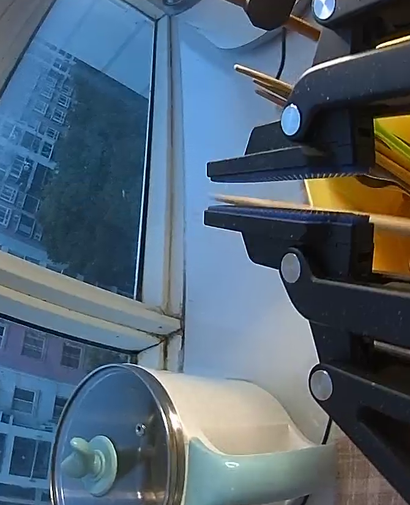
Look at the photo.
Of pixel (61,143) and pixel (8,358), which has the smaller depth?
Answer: pixel (8,358)
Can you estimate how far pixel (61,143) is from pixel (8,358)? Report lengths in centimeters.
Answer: ~33.1 centimeters
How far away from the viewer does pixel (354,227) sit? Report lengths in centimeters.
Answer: ~7.3 centimeters
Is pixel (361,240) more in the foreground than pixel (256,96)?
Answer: yes
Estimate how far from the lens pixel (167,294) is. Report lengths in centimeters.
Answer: ~50.6 centimeters
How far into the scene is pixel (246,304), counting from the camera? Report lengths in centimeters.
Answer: ~41.1 centimeters
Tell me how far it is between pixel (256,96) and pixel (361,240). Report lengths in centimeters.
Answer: ~49.5 centimeters
